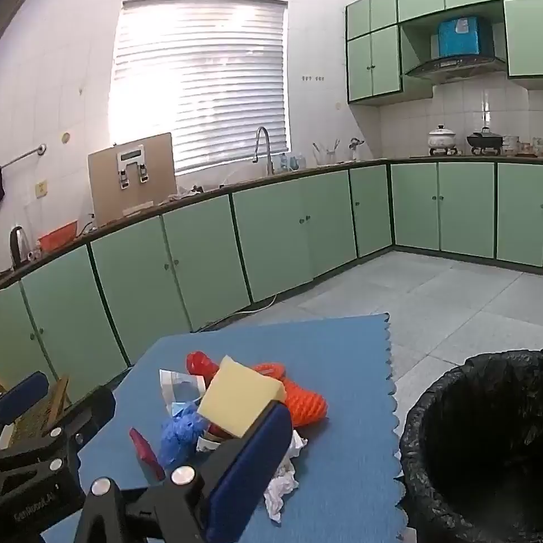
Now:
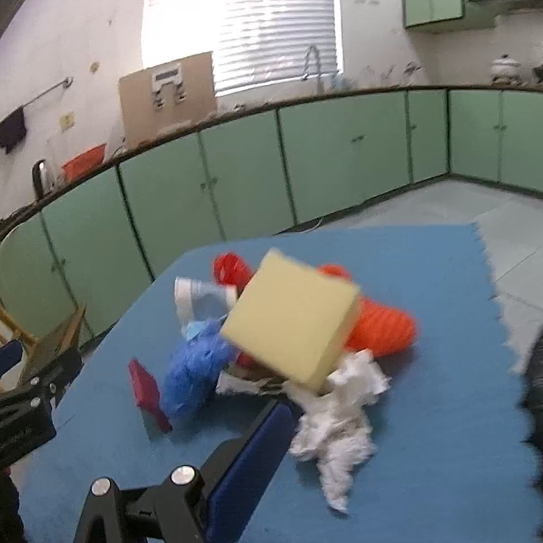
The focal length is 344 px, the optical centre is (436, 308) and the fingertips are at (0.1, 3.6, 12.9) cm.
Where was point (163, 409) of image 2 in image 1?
[160, 463]
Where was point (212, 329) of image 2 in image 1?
[191, 409]
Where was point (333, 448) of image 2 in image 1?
[271, 482]
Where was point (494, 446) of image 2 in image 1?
[374, 481]
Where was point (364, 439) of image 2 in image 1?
[291, 477]
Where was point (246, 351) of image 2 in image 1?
[214, 423]
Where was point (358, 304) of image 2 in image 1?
[283, 391]
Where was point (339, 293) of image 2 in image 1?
[271, 385]
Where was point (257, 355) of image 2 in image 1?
[221, 426]
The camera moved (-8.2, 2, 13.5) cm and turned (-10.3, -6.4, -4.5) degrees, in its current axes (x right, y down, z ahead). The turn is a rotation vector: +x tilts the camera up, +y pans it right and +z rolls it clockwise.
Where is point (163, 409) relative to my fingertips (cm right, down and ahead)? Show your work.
In image 1: (160, 463)
Lens distortion: too large to triangulate
Depth by eye ≈ 21.6 cm
Right of the camera ≈ -23.4 cm
Down from the camera ≈ 8.7 cm
Offset = (right, down, depth) - fingertips = (-23.4, 8.7, 21.6) - (0.1, 3.6, 12.9) = (-23.5, 5.1, 8.7) cm
Between the fingers? no
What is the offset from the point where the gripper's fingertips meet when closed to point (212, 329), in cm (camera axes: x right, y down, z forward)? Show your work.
In image 1: (191, 409)
Lens distortion: too large to triangulate
Depth by eye ≈ 24.7 cm
Right of the camera ≈ -19.0 cm
Down from the camera ≈ 1.8 cm
Offset = (right, down, depth) - fingertips = (-19.0, 1.8, 24.7) - (0.1, 3.6, 12.9) = (-19.1, -1.8, 11.8) cm
Between the fingers? no
